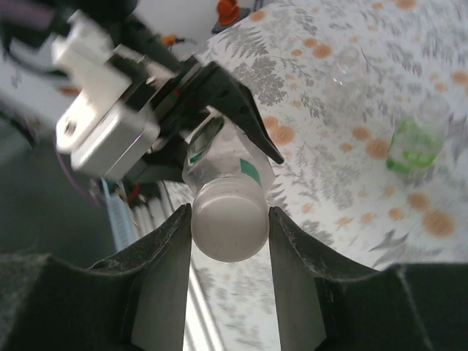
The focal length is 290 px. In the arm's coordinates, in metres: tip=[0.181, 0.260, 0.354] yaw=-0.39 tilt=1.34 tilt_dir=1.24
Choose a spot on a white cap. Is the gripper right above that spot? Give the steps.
White cap: at (229, 223)
Where the gripper would land: (232, 211)
Offset right in the image ≈ 0.003 m
Offset up in the image ≈ -0.011 m
Image right, in the arm's axes = (cos(yaw), sin(yaw)) = (cos(-0.39), sin(-0.39)) = (0.925, -0.380)
Image up, in the arm's axes = (-sin(yaw), cos(yaw)) = (0.380, 0.925)
Move = offset right × image right + offset up × image up = 0.003 × (0.925, -0.380) + (-0.011) × (0.380, 0.925) = (-0.001, -0.011) m
Target = tip + move = (0.181, 0.260) + (-0.001, -0.011) = (0.180, 0.249) m
Distance to move = √((-0.001)² + (-0.011)²) = 0.011 m
Lined up (within 0.02 m)? 0.011 < 0.02, so yes
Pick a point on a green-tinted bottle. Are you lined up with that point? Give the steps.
Green-tinted bottle: at (417, 138)
Where the gripper would land: (232, 211)
Offset right in the image ≈ 0.181 m
Offset up in the image ≈ 0.154 m
Image right, in the arm's axes = (cos(yaw), sin(yaw)) = (cos(-0.39), sin(-0.39)) = (0.925, -0.380)
Image up, in the arm's axes = (-sin(yaw), cos(yaw)) = (0.380, 0.925)
Move = offset right × image right + offset up × image up = 0.181 × (0.925, -0.380) + 0.154 × (0.380, 0.925) = (0.226, 0.074) m
Target = tip + move = (0.181, 0.260) + (0.226, 0.074) = (0.407, 0.334) m
Distance to move = √(0.226² + 0.074²) = 0.238 m
Lined up (within 0.02 m)? 0.238 ≥ 0.02, so no
